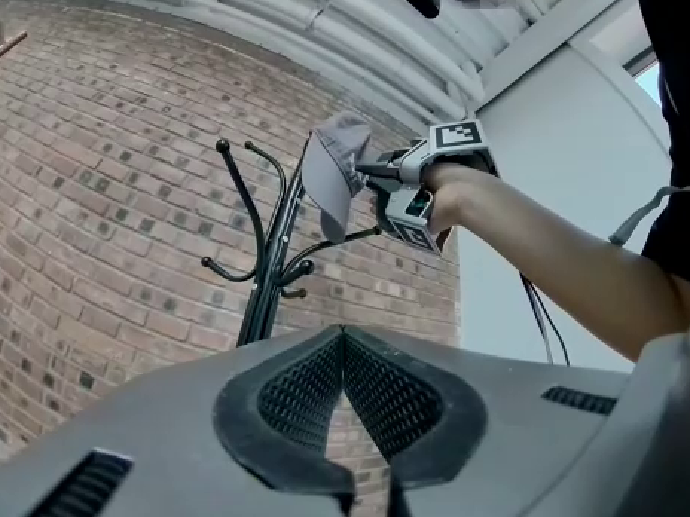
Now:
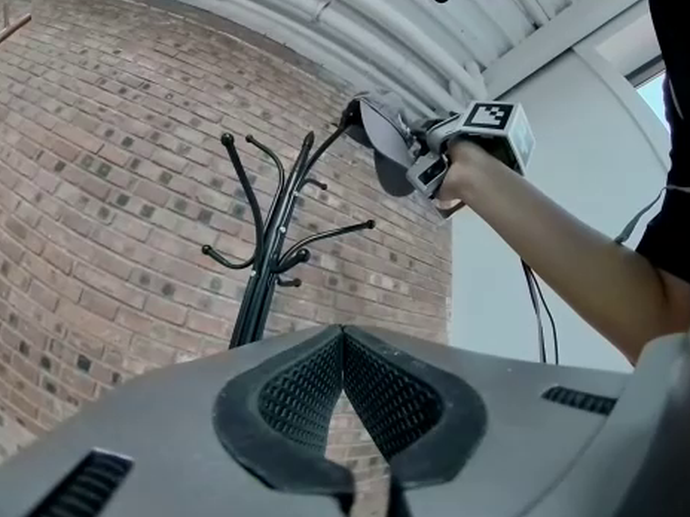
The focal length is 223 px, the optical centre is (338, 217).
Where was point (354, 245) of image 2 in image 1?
[359, 253]
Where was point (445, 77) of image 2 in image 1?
[442, 79]
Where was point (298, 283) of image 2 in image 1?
[303, 293]
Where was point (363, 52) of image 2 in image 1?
[359, 58]
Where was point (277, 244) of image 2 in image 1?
[279, 254]
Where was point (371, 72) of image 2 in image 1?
[367, 77]
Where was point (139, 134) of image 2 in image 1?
[137, 148]
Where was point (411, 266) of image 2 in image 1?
[417, 271]
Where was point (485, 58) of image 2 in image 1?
[481, 58]
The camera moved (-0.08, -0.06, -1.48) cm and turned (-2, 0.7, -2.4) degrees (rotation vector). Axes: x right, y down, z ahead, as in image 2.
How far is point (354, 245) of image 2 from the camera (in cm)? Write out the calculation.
Same point in image 1: (359, 253)
Lens distortion: small
With the camera's turn undone = (359, 253) rotated by (2, -0.7, 2.4) degrees = (355, 246)
Shift in x = 355 − 354 = 1 px, too small to triangulate
Depth by eye ≈ 86.4 cm
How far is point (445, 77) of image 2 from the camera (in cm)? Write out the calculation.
Same point in image 1: (442, 79)
Lens distortion: too large to triangulate
Depth by eye ≈ 135.9 cm
